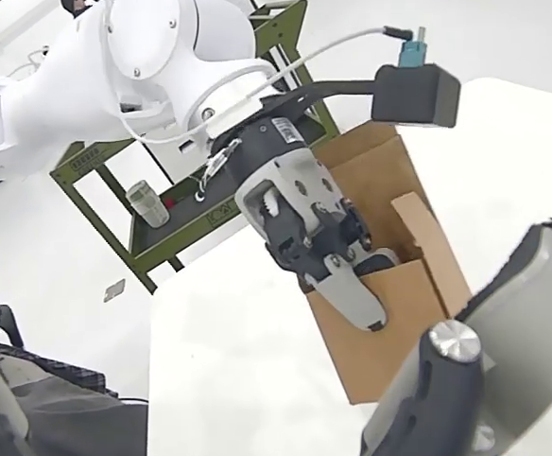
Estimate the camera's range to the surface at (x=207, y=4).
307 mm
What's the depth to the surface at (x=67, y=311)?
2157 mm
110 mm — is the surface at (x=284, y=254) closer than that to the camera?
no
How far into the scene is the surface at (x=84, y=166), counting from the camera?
1045 mm
